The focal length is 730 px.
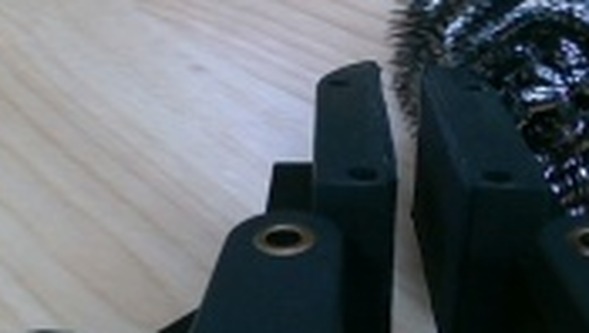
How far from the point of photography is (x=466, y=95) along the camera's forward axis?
0.09m

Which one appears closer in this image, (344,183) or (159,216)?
(344,183)

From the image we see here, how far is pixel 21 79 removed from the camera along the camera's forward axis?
150 millimetres

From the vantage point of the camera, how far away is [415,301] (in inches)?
4.43

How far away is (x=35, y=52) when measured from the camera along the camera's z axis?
15.3 centimetres

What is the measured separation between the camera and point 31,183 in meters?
0.14

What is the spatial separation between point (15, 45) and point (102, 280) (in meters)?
0.06

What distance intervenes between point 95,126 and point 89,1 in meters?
0.03

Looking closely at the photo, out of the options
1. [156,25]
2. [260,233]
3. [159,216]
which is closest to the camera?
[260,233]

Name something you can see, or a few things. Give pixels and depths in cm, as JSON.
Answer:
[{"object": "round steel-wool scouring ball", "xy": [583, 35], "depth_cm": 9.7}]

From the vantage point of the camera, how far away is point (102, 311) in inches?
4.98

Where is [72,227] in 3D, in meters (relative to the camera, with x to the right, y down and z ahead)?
(-0.039, 0.010, 0.134)

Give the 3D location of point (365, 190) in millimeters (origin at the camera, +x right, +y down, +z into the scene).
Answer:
(7, 2, 76)

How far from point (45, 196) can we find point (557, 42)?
3.68 inches

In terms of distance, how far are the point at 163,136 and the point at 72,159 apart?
17 mm

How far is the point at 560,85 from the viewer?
90mm

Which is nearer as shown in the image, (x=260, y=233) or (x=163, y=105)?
(x=260, y=233)

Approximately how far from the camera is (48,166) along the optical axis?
14.0cm
